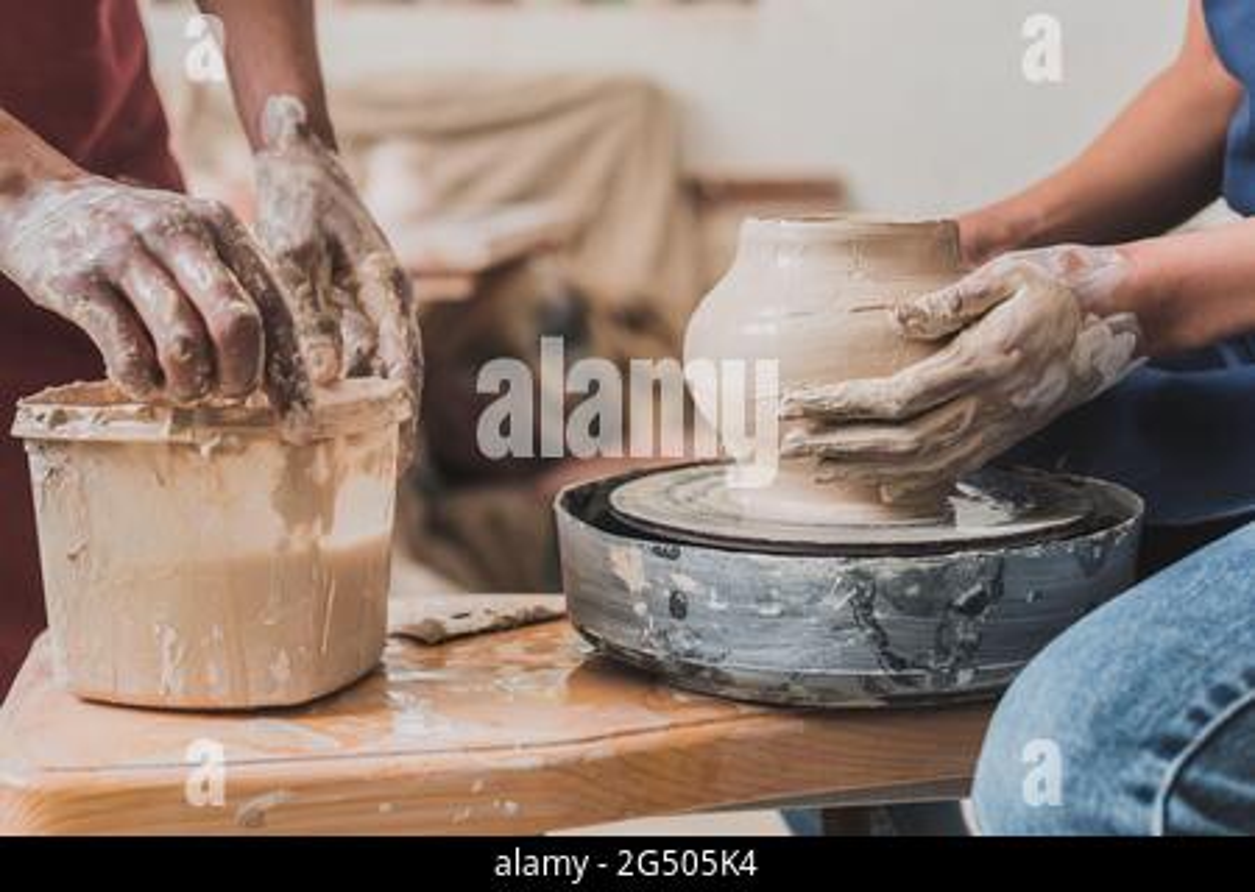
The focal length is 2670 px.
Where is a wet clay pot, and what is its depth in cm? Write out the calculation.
Location: (815, 341)
Edge pixels: (773, 519), (846, 218)
Size in the image = sqrt((846 - 773)^2 + (519 - 218)^2) = 310 px
True size ≈ 16.2 cm
Depth = focal length * true size / size in the image = 2670 * 16.2 / 310 = 139.5 cm
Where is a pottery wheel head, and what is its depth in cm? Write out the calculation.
Location: (762, 533)
Edge pixels: (612, 505), (1091, 511)
Size in the image = sqrt((1091 - 612)^2 + (511 - 505)^2) = 479 px
True size ≈ 25.4 cm
Depth = focal length * true size / size in the image = 2670 * 25.4 / 479 = 141.6 cm
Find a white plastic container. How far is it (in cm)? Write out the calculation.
Location: (213, 544)
Edge pixels: (40, 533), (389, 556)
Size in the image = sqrt((389 - 40)^2 + (556 - 533)^2) = 350 px
True size ≈ 17.2 cm
Depth = focal length * true size / size in the image = 2670 * 17.2 / 350 = 131.2 cm
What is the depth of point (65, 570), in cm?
132.5
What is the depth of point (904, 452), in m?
1.350
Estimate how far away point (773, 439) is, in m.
1.390
